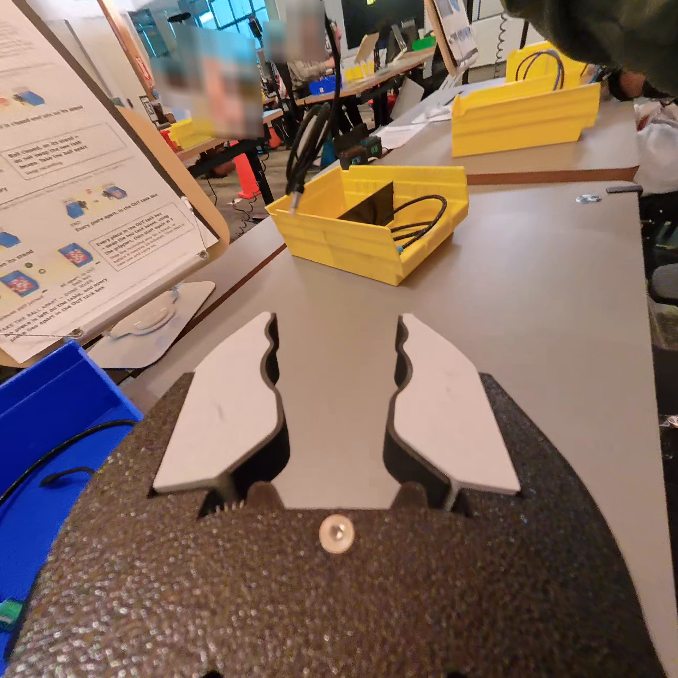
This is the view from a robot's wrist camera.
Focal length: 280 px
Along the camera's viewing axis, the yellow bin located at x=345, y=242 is 44.7 cm out.
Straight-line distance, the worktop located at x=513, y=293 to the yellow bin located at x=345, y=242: 25.1 cm.
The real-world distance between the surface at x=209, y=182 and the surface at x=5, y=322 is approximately 490.3 cm.
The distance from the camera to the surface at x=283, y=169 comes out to 389.2 cm.
